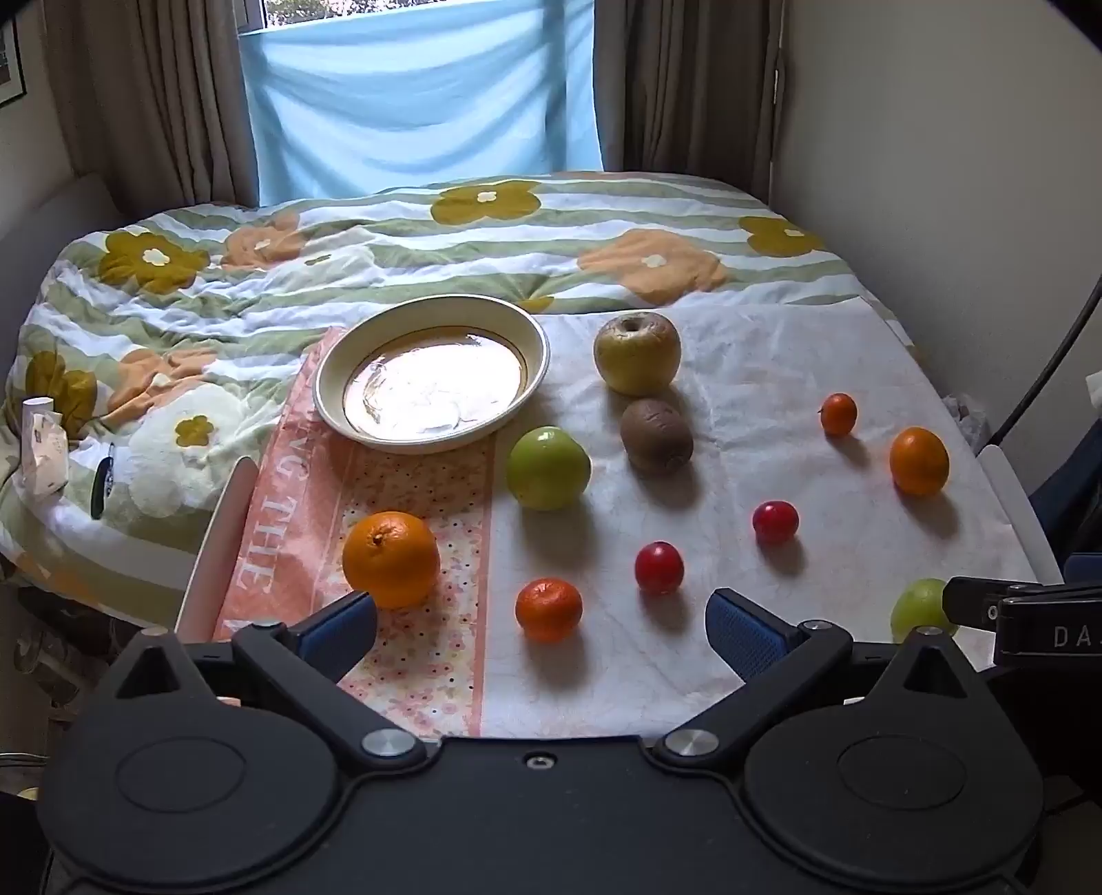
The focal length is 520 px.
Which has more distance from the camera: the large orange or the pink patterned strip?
The pink patterned strip is the farther one.
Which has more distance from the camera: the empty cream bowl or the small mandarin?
The empty cream bowl is the farther one.
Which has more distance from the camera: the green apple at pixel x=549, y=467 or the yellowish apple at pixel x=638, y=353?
The yellowish apple is the farther one.
